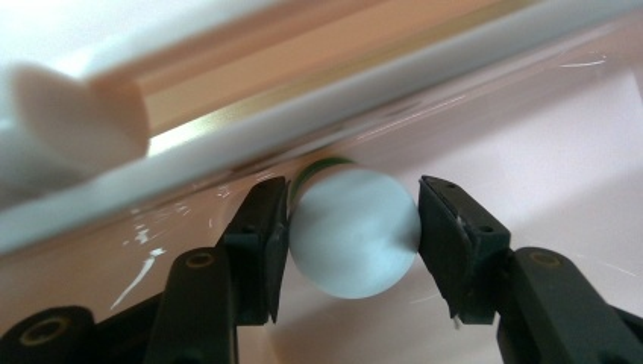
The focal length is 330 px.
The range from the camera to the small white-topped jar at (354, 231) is 9 cm.
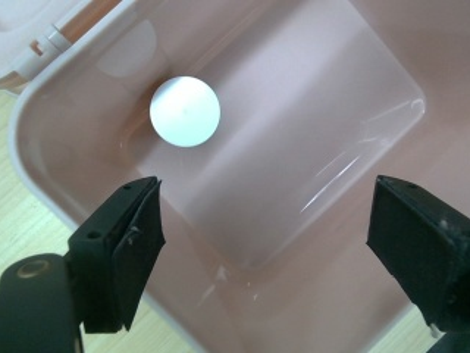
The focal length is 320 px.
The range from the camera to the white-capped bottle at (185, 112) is 18 cm.
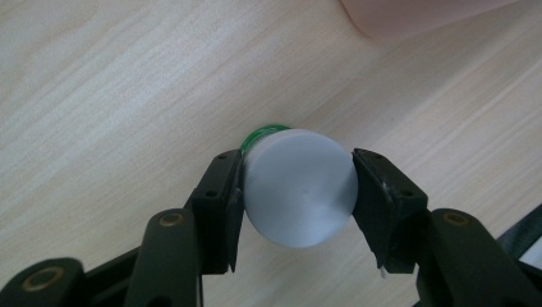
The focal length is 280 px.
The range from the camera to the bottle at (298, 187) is 9 cm.
